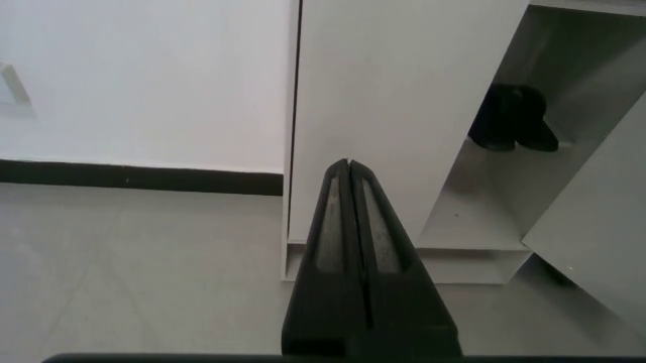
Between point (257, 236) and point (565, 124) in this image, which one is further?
point (257, 236)

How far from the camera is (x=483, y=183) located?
2.555 ft

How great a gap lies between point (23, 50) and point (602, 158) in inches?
39.38

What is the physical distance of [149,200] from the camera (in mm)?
802

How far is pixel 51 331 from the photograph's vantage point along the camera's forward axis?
58.4 centimetres

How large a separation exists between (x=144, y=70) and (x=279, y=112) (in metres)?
0.270

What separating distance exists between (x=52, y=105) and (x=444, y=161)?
0.774m

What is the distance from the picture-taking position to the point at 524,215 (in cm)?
67.3

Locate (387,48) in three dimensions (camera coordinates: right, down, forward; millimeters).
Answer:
(72, -151, 362)

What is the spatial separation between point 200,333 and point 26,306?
0.329m

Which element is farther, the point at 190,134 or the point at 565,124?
the point at 190,134

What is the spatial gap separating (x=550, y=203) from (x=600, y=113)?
17.1 centimetres

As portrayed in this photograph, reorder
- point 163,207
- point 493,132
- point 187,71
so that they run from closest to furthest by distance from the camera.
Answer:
point 493,132, point 187,71, point 163,207

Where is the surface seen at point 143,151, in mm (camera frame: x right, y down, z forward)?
(-412, -80, 763)

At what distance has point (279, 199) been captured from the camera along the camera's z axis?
845 millimetres

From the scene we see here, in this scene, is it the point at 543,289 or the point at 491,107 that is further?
the point at 543,289

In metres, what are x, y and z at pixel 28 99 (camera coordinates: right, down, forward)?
(-0.598, -0.178, 0.670)

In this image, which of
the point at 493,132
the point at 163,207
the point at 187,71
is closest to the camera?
the point at 493,132

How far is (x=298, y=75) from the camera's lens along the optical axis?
36.8cm

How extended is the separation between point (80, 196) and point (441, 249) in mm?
873

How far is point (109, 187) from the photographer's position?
0.812 metres

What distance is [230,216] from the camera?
794 millimetres

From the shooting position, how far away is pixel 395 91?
0.397 metres
